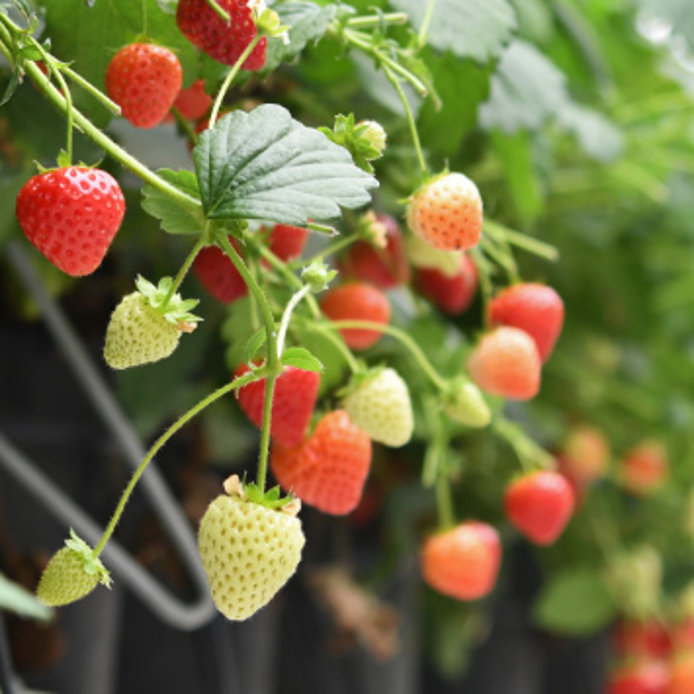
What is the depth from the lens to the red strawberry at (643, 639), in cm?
121.9
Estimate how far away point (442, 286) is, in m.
0.643
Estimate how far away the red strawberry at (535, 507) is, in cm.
70.1
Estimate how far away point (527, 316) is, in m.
0.592
